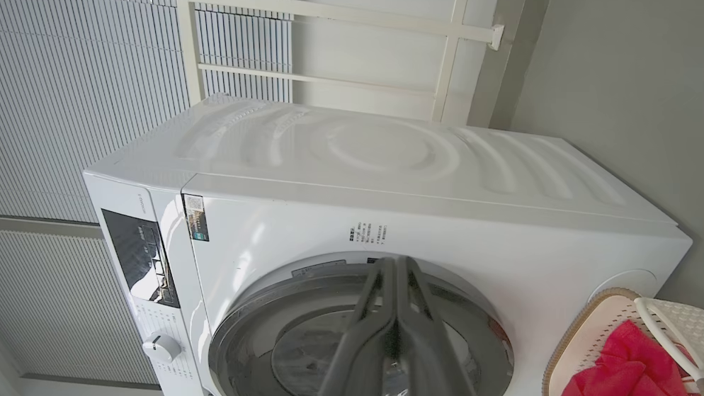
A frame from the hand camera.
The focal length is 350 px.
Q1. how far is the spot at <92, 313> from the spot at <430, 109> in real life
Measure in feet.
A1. 6.4 ft

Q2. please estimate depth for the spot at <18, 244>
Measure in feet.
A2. 5.5 ft

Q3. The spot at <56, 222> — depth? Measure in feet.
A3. 5.3 ft

